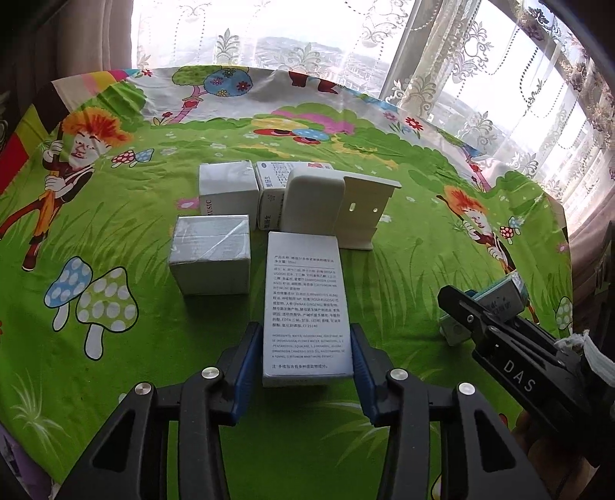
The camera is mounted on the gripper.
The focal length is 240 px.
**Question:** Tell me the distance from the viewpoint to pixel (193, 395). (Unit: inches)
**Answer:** Roughly 2.4 in from the viewpoint.

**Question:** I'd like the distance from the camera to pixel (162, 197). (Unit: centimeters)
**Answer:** Approximately 18.4 cm.

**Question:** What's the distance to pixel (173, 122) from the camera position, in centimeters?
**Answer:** I'd estimate 28.1 cm.

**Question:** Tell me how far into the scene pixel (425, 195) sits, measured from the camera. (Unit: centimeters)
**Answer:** 28.7 cm or so.

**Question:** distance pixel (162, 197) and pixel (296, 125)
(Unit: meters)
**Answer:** Around 0.250 m, point to point.

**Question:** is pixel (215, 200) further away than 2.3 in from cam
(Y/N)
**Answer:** Y.

